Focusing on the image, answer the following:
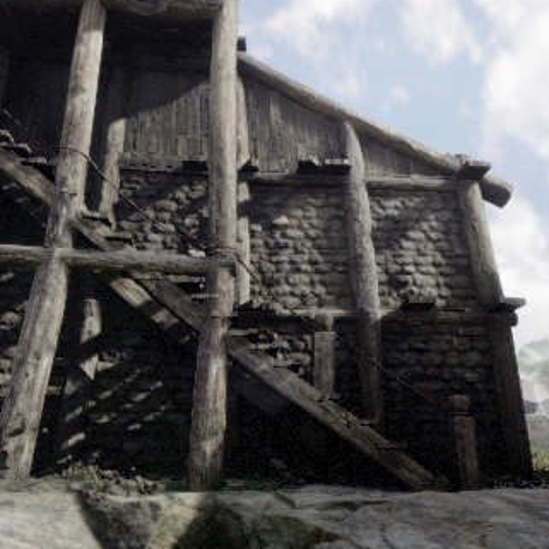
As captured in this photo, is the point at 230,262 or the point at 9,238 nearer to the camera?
the point at 230,262

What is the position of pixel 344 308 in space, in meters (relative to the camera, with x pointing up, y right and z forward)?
(-0.64, 1.31, 10.03)

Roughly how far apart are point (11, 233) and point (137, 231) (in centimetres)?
230

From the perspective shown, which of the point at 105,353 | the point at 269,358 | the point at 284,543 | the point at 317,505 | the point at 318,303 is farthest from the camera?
the point at 318,303

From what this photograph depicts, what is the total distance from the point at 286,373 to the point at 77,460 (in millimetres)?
3930

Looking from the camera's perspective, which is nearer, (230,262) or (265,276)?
(230,262)

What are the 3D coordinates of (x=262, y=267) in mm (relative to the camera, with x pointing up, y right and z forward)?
(115, -209, 10352)

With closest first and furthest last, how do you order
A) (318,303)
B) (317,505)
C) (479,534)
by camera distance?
(479,534) < (317,505) < (318,303)

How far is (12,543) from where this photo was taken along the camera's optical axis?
4343 mm

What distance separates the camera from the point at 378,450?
23.0ft

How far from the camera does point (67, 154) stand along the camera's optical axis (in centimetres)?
835

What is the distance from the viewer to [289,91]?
38.7 ft

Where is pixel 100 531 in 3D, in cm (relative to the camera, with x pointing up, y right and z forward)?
(-237, -160, 502)

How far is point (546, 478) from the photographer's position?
28.0 feet

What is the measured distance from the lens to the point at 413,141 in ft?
37.9

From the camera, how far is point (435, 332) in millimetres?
10011

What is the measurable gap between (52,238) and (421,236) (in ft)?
22.1

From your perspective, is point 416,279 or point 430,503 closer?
point 430,503

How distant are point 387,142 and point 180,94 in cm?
447

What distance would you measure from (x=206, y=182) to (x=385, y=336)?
4.62 m

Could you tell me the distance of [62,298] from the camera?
299 inches

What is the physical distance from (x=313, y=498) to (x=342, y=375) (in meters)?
4.20

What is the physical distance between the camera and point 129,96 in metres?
11.6
